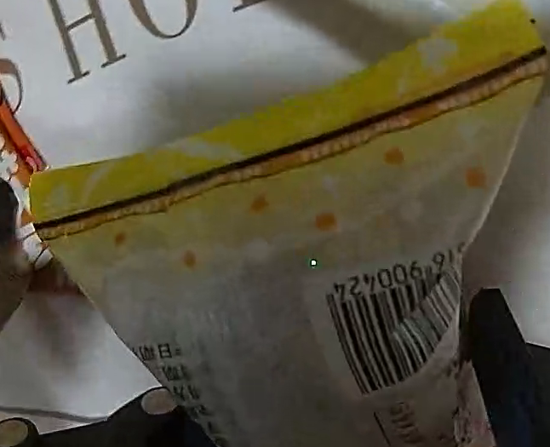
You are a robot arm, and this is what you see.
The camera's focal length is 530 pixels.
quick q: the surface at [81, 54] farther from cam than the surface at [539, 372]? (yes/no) Yes
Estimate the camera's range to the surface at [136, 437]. 78 mm
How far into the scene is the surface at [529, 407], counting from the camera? 75 mm
